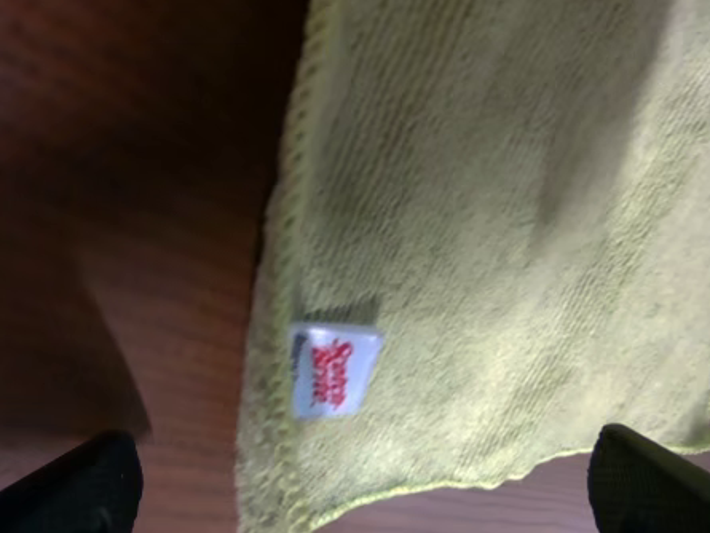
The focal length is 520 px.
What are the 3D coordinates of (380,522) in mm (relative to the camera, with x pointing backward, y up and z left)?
(-168, -84, -8)

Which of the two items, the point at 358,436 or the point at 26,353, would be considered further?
the point at 358,436

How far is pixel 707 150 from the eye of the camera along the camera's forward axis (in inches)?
6.19

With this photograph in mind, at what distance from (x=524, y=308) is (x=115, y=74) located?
4.68 inches

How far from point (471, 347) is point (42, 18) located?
0.385 feet

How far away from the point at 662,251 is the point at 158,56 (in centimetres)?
16.7

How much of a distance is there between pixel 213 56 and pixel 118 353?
52 mm

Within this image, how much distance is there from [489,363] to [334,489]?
0.055 metres

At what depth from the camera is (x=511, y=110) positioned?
4.31 inches

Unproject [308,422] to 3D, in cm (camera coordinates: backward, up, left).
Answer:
(-11.9, -3.6, 1.1)

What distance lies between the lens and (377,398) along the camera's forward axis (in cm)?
12.9

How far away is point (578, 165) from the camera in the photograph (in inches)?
5.12

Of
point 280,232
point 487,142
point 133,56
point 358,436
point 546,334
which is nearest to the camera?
point 133,56

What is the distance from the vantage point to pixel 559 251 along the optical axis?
14.4 centimetres

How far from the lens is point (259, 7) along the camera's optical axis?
0.244ft

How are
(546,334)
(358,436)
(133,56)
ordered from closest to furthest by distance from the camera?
(133,56) < (358,436) < (546,334)

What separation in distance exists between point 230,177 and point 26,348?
0.138 feet

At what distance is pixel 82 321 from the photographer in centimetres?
8.4

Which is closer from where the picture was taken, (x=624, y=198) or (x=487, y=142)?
(x=487, y=142)

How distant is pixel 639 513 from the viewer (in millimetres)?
70

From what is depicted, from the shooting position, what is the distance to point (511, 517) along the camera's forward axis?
232mm

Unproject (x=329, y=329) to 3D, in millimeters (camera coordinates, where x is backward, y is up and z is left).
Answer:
(-103, -13, 5)
